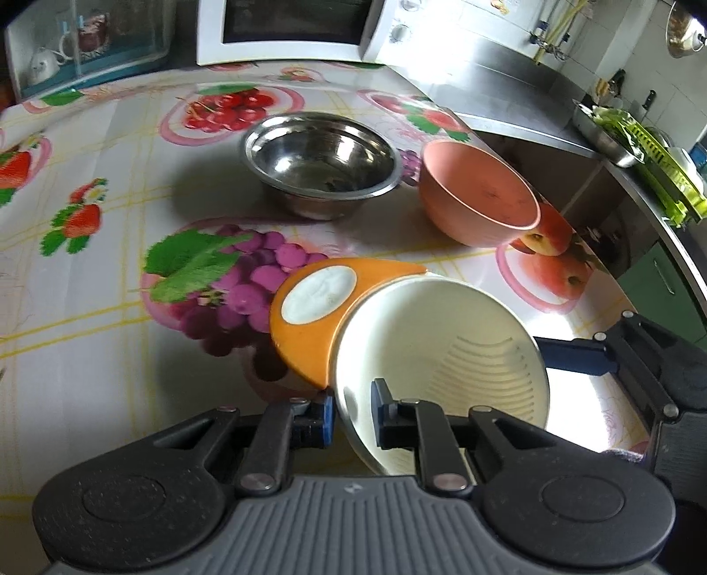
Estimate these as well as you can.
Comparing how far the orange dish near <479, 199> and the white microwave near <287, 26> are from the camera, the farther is the white microwave.
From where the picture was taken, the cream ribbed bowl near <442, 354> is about 171 millimeters away.
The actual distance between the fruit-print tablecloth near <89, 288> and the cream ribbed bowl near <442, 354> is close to 242 millimeters.
